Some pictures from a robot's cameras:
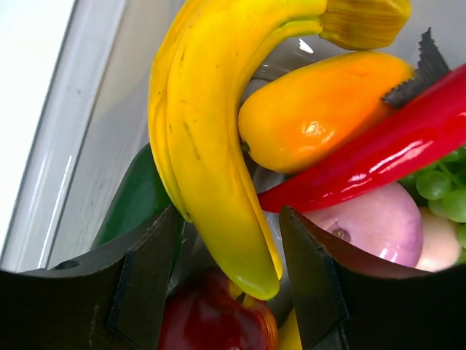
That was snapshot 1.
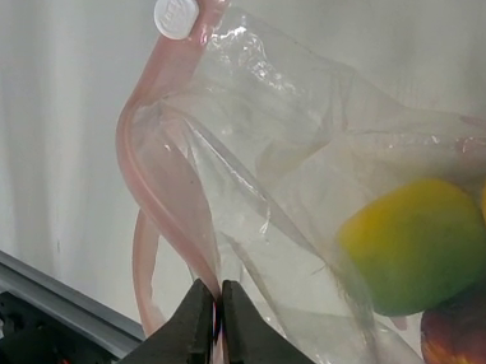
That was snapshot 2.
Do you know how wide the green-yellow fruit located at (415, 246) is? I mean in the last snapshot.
7.1 cm.
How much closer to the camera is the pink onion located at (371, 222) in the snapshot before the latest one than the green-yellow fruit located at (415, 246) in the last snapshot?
11.1 cm.
